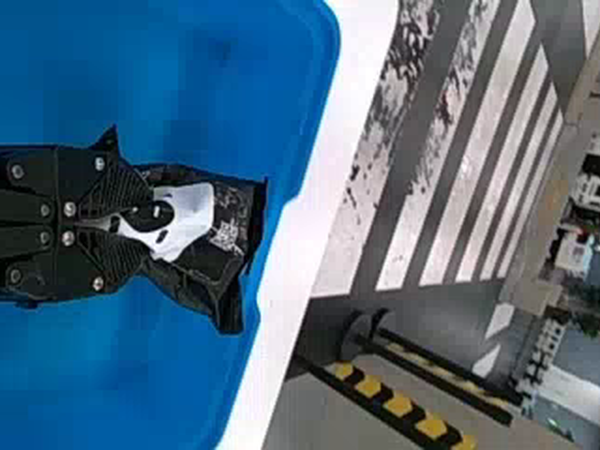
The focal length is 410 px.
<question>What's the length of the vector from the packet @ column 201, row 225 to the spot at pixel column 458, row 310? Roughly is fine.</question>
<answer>4.6 metres</answer>
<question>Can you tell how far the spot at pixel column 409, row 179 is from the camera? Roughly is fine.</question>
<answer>2.4 metres</answer>
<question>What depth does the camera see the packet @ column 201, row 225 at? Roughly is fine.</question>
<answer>0.2 metres</answer>
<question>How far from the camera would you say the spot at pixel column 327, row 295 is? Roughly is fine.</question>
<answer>2.1 metres</answer>
